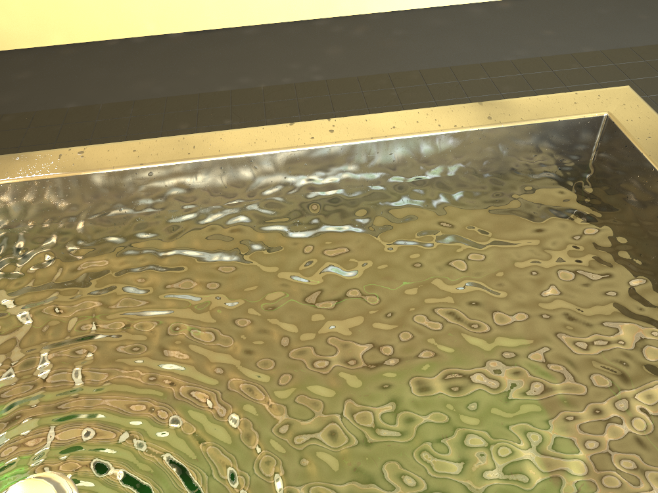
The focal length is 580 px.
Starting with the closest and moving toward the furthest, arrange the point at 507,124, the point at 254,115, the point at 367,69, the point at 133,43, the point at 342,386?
1. the point at 342,386
2. the point at 507,124
3. the point at 254,115
4. the point at 367,69
5. the point at 133,43

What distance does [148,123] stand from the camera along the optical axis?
8.66 feet

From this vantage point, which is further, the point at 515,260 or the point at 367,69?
the point at 367,69

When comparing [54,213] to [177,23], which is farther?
[177,23]

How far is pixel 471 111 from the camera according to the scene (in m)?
1.19

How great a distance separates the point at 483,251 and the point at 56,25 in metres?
3.07

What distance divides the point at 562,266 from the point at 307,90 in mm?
1990

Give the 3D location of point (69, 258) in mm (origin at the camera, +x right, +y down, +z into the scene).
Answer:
(-491, 24, 1100)

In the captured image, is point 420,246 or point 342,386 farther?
point 420,246

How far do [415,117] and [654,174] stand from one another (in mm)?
451

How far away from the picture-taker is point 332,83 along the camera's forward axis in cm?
282

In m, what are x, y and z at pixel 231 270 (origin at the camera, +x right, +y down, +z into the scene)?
(-0.18, 0.04, 1.06)

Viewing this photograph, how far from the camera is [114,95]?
2.84m

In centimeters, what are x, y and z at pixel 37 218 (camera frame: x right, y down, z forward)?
(-59, -6, 117)

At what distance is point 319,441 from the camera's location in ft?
2.69

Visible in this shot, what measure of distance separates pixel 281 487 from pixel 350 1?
3097 mm

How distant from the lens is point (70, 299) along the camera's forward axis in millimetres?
1025

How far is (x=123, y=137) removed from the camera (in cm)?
256

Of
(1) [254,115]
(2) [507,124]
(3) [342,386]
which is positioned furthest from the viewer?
(1) [254,115]

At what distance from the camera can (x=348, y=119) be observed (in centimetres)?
119

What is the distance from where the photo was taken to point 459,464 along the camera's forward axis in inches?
30.9

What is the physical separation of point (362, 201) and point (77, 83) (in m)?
2.34

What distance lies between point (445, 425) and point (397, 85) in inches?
87.2
